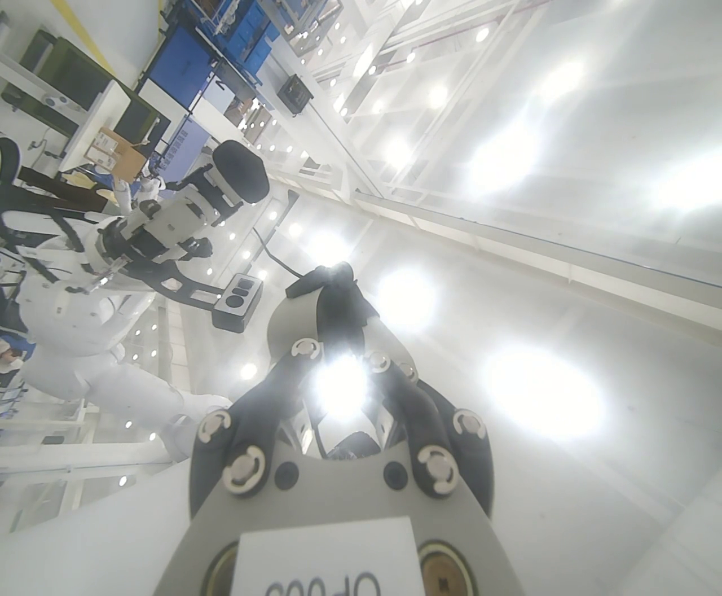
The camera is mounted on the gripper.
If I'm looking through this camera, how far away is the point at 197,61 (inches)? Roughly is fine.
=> approx. 169 inches
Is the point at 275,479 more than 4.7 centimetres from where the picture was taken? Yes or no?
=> yes
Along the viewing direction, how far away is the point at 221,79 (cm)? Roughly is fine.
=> approx. 468 centimetres
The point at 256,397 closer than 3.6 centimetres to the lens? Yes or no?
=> no
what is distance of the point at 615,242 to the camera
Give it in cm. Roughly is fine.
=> approx. 294 centimetres
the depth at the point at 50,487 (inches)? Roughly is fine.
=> approx. 134 inches
